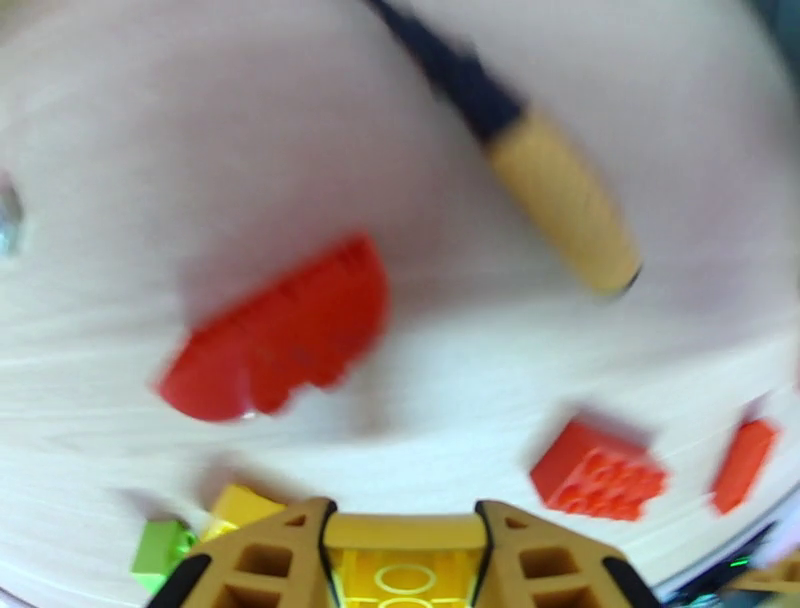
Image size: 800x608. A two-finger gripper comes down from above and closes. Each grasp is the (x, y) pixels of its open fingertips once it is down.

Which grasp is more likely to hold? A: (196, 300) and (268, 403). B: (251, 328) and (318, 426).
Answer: A

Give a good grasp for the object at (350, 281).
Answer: [[287, 191], [337, 414]]

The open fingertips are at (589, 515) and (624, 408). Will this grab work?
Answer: Yes

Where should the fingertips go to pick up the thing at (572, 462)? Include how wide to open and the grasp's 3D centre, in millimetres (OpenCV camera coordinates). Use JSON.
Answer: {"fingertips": [[555, 515], [649, 415]], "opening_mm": 61, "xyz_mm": [86, 67, 156]}

